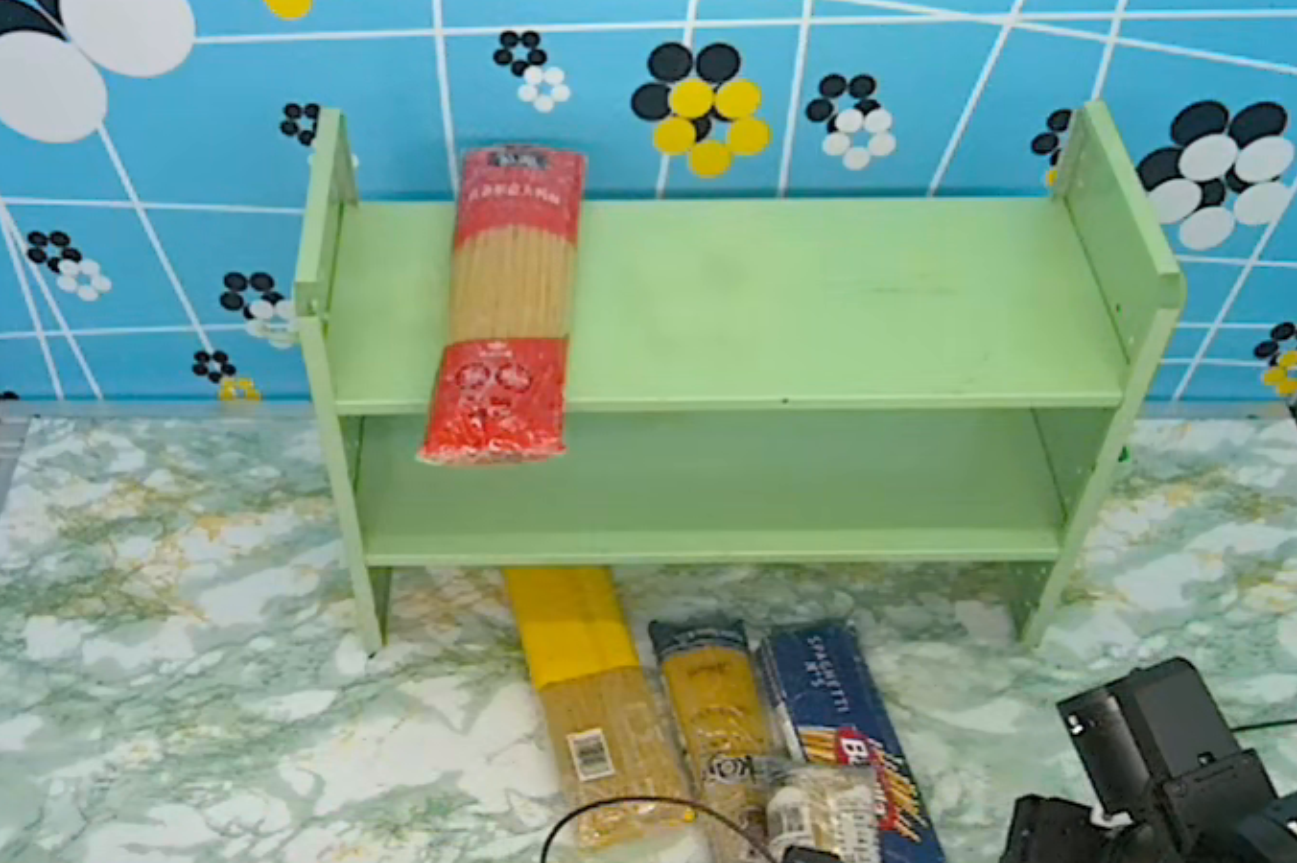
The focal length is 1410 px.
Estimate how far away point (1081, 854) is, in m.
0.738
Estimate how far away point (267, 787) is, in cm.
100.2
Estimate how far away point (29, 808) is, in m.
0.989
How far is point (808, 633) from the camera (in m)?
1.039
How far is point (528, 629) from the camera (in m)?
1.054
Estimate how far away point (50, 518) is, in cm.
115.6
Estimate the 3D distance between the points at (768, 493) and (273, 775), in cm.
40.6
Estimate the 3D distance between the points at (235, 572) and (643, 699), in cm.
34.7
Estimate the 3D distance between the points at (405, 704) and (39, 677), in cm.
27.9
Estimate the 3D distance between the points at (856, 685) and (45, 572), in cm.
63.6
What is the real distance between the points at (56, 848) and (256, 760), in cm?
14.5
